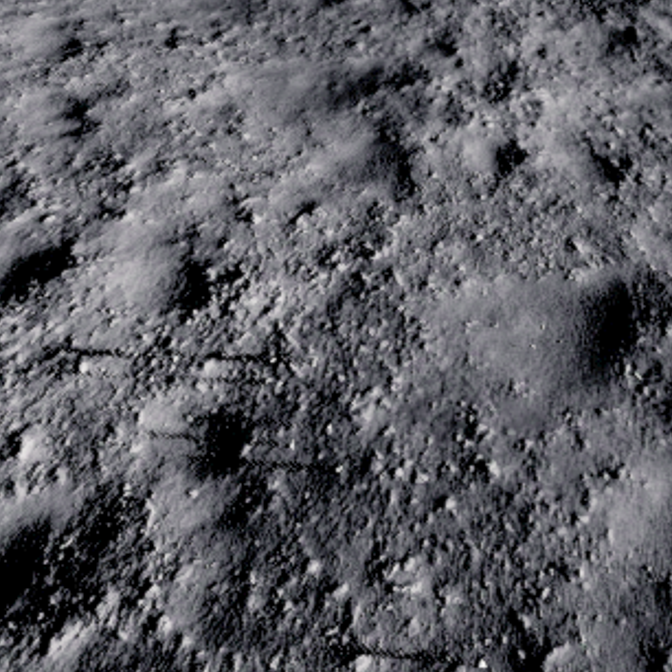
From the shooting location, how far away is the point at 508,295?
5.26 meters

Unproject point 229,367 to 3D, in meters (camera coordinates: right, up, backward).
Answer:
(-0.65, -0.18, -4.89)

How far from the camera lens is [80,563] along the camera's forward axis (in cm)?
407

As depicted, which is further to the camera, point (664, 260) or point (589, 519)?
point (664, 260)

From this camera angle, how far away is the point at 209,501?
4287mm

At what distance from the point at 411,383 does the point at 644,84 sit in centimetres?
575

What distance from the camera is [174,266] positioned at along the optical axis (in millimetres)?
5474

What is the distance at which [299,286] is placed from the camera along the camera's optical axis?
5.39 metres

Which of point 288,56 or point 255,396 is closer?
point 255,396

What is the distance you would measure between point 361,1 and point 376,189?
4396 millimetres

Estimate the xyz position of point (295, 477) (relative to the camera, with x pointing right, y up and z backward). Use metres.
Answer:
(-0.19, -0.79, -4.34)

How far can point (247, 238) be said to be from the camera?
573cm

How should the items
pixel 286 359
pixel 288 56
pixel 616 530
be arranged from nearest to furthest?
pixel 616 530, pixel 286 359, pixel 288 56

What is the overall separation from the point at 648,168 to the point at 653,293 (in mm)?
2058

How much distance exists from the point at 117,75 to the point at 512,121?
4.11 m

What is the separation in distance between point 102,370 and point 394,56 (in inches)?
205

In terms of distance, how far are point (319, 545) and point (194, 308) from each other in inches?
77.7

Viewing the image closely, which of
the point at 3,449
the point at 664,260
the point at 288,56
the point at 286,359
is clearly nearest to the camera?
the point at 3,449

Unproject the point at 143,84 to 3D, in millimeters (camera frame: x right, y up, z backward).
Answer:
(-1901, 2586, -7404)

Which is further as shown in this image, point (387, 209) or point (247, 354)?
point (387, 209)

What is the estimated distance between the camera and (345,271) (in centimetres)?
552

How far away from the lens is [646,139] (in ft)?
23.1

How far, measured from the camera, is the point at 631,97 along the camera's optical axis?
7.67m
